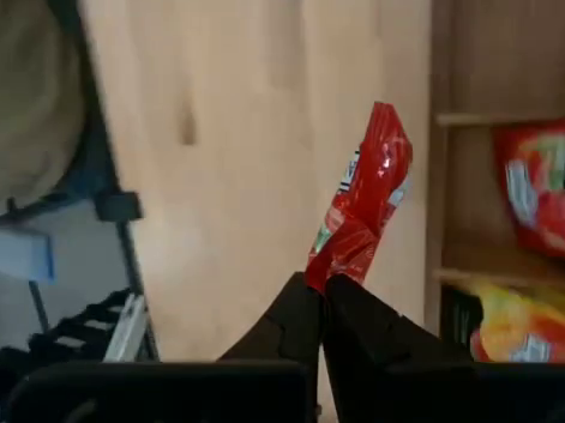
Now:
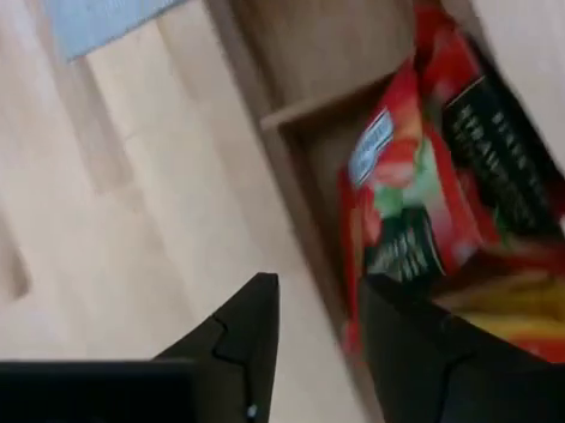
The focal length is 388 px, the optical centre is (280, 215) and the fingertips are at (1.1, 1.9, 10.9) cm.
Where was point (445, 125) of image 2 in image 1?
out of view
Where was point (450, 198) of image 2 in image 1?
[552, 203]
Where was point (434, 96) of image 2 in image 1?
out of view
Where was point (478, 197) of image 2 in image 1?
out of view
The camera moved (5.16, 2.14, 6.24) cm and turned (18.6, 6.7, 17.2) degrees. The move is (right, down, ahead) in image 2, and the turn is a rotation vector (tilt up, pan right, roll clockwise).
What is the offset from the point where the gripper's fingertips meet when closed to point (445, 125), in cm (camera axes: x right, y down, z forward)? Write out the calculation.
In image 1: out of view, so can't triangulate
Depth by eye ≈ 10.6 cm
Right of the camera = (x - centre x) * depth / focal length = (445 - 280) * 10.6 / 388 = 4.5 cm
Down from the camera = (y - centre y) * depth / focal length = (125 - 215) * 10.6 / 388 = -2.5 cm
From the fingertips = (right, down, depth) - fingertips = (4.5, -2.5, 10.6) - (1.1, 1.9, 10.9) = (3.4, -4.4, -0.3) cm
Between the fingers? no
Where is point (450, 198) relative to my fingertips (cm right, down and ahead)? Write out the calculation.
In image 1: (552, 203)
Lens distortion: small
Without the rotation = (552, 203) rotated by (-18.6, -6.7, -17.2) degrees = (496, 256)
Disparity in y = 256 - 198 = 58 px
Pixels from centre = 256 - 215 = 41 px
Depth = (focal length * move down - pixels from centre * move ahead) / disparity = (388 * 2.14 - 41 * 6.24) / 58 = (830.32 - 255.84) / 58 = 574.48 / 58 = 9.9 cm
Right of the camera = (x - centre x) * depth / focal length = (450 - 280) * 9.9 / 388 = 4.3 cm
Down from the camera = (y - centre y) * depth / focal length = (198 - 215) * 9.9 / 388 = -0.4 cm
From the fingertips = (right, down, depth) - fingertips = (4.3, -0.4, 9.9) - (1.1, 1.9, 10.9) = (3.2, -2.3, -1.0) cm
Between the fingers? no
